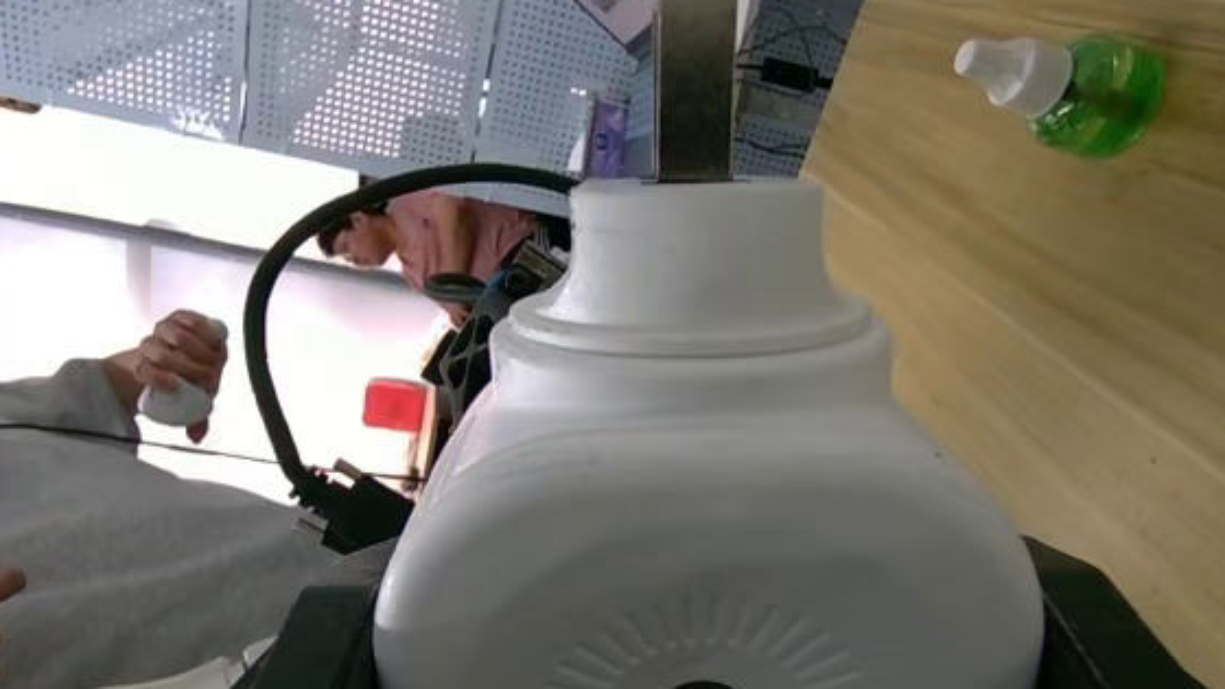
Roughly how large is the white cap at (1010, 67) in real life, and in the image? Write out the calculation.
Physical size: about 4.3 cm
Edges: (961, 49), (1063, 88)
Size in pixels = sqrt((1063 - 961)^2 + (88 - 49)^2) = 109 px
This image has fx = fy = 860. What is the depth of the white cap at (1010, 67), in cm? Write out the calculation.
Depth = focal length * physical size / size in pixels = 860 * 4.3 / 109 = 33.9 cm
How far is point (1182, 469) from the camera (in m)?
0.295
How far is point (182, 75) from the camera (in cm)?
139.5
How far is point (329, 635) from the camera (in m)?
0.071
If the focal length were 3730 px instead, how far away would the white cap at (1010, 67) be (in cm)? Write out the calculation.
Depth = focal length * physical size / size in pixels = 3730 * 4.3 / 109 = 147.1 cm
